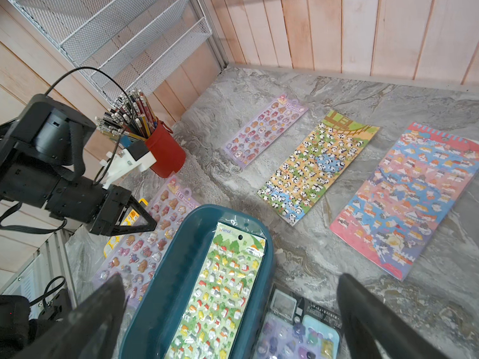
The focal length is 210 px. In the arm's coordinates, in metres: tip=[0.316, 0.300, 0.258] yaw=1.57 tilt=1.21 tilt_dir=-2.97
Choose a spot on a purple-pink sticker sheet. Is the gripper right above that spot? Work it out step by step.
Purple-pink sticker sheet: pixel (144, 251)
Where the gripper would land: (314, 335)
Gap right in the picture ≈ -0.316 m
Gap up in the picture ≈ 0.141 m
Picture right, in the arm's axes = (cos(yaw), sin(yaw)) = (cos(1.57), sin(1.57)) = (0.001, 1.000)
Picture up, in the arm's axes = (-sin(yaw), cos(yaw)) = (-1.000, 0.001)
Move = gap right * picture right + gap up * picture up = -0.316 * (0.001, 1.000) + 0.141 * (-1.000, 0.001) = (-0.141, -0.316) m
Goal = tip + move = (0.316, 0.300) + (-0.141, -0.316) = (0.175, -0.016) m
Length of the move = sqrt((-0.141)^2 + (-0.316)^2) = 0.346 m
Lined up (within 0.02 m)? 0.346 >= 0.02, so no
